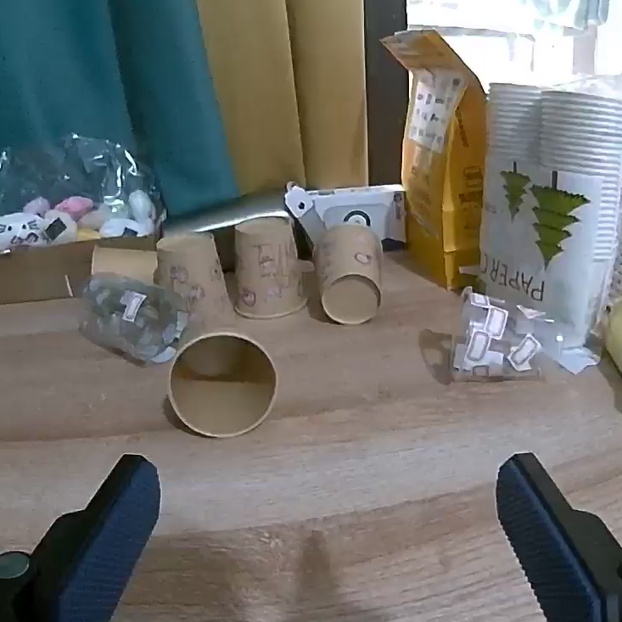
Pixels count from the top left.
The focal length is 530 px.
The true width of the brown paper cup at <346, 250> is 5.4 centimetres.
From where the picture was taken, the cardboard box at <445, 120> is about 47.1 centimetres away.
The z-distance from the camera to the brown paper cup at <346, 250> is 47.3 centimetres.
